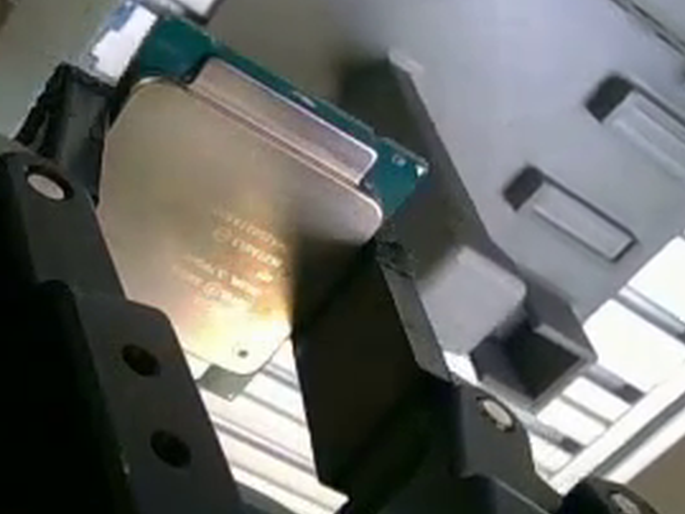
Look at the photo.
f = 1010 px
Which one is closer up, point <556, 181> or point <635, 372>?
Point <556, 181> is closer to the camera.
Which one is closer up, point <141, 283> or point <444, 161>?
Point <141, 283> is closer to the camera.
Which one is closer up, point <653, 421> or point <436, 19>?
Point <436, 19> is closer to the camera.
